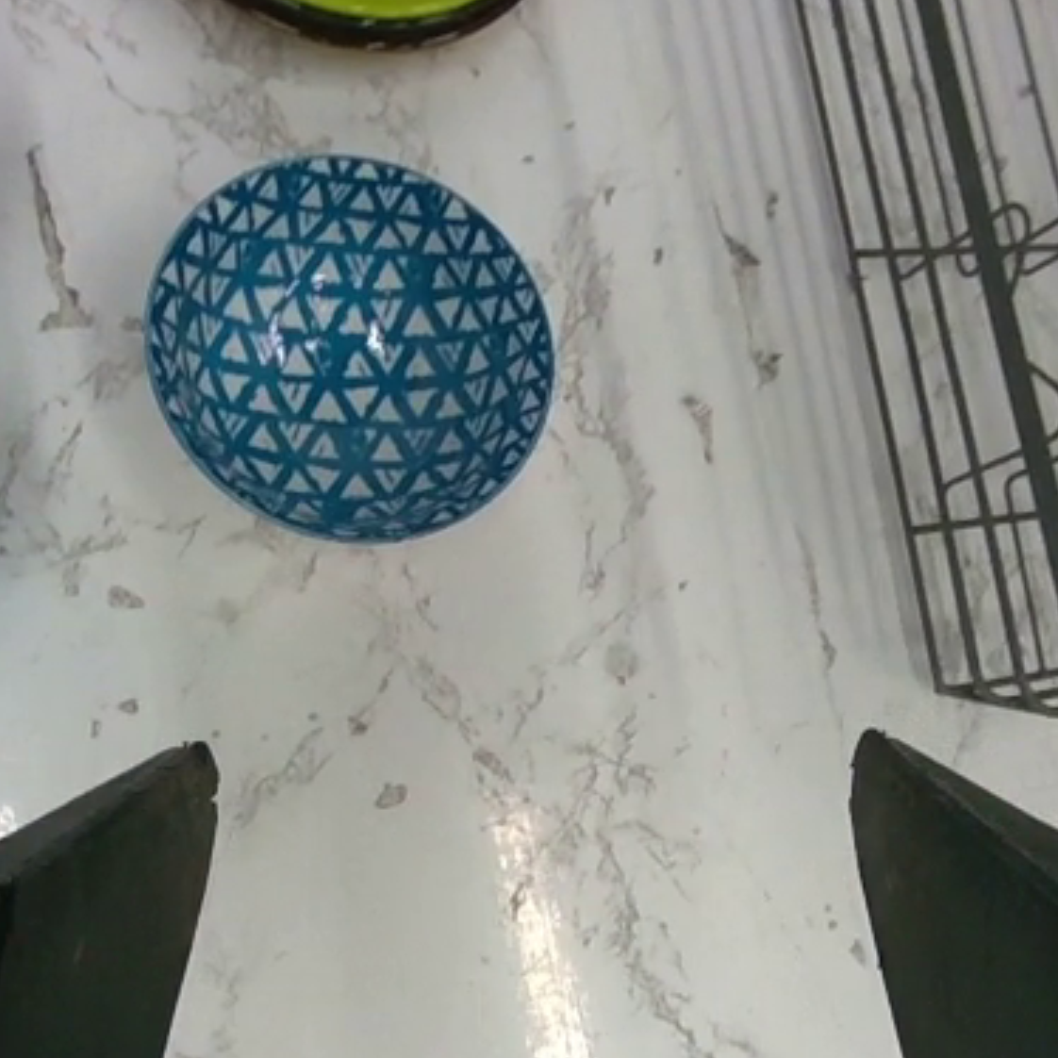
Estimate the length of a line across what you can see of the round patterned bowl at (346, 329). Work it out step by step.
Real size ≈ 11.7 cm
Edge pixels: (204, 202), (496, 495)
Apparent size = sqrt((496 - 204)^2 + (495 - 202)^2) = 414 px
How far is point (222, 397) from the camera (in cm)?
34.3
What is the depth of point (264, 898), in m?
0.345
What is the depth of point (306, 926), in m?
0.348
